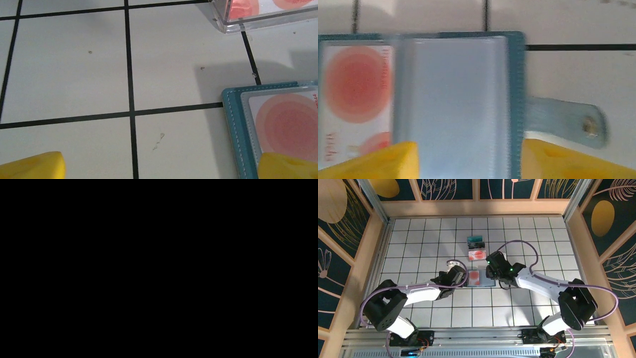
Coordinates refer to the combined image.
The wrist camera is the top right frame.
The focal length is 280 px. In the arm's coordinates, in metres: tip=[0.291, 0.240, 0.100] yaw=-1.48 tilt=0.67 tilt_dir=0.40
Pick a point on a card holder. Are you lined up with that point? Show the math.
Card holder: pixel (455, 114)
Spot straight below the gripper: (499, 129)
Offset right in the picture: about -0.027 m
Offset up in the picture: about 0.010 m
Picture right, in the arm's axes = (cos(yaw), sin(yaw)) = (cos(-1.48), sin(-1.48)) = (0.091, -0.996)
Picture up, in the arm's axes = (-sin(yaw), cos(yaw)) = (0.996, 0.091)
Move = offset right * picture right + offset up * picture up = -0.027 * (0.091, -0.996) + 0.010 * (0.996, 0.091) = (0.008, 0.028) m
Goal = tip + move = (0.291, 0.240) + (0.008, 0.028) = (0.299, 0.268) m
Length of the move = sqrt(0.008^2 + 0.028^2) = 0.029 m
Lined up (within 0.02 m)? 0.029 >= 0.02, so no
